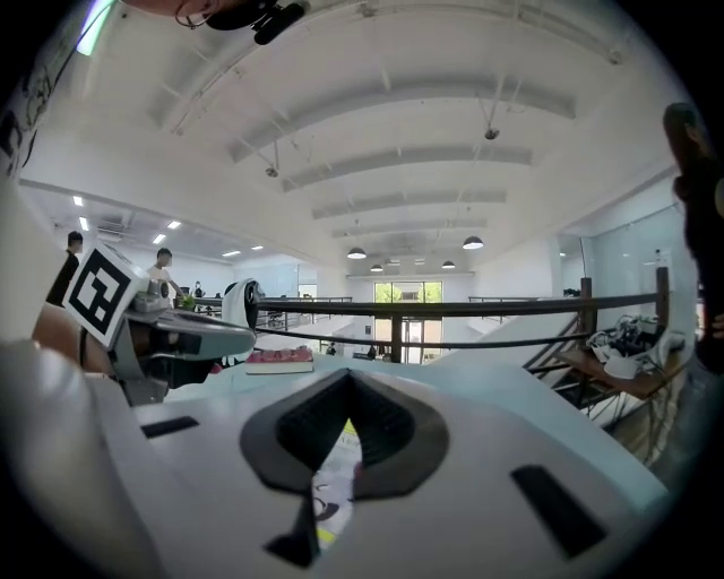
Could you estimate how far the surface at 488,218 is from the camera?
4.60m
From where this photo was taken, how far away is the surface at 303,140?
2.42m
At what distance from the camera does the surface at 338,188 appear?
3.94m
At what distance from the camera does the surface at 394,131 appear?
2.32m
